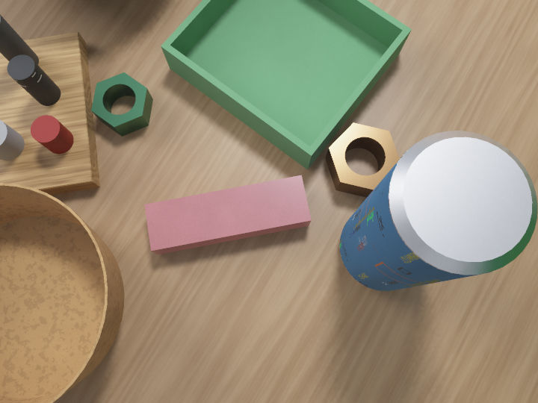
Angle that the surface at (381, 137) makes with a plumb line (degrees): 89
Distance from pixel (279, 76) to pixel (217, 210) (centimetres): 10
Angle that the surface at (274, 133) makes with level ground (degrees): 89
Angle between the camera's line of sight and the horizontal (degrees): 77
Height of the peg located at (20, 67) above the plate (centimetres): 4
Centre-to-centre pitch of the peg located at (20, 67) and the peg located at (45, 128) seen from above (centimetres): 3
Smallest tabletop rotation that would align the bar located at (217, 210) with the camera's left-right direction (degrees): 11
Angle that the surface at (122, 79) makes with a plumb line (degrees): 90
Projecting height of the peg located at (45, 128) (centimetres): 2
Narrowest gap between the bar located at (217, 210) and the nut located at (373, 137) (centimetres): 2
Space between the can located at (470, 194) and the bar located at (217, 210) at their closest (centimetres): 2
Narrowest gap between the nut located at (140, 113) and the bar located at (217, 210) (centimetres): 5
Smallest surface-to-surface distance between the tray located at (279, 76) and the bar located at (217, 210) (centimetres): 1
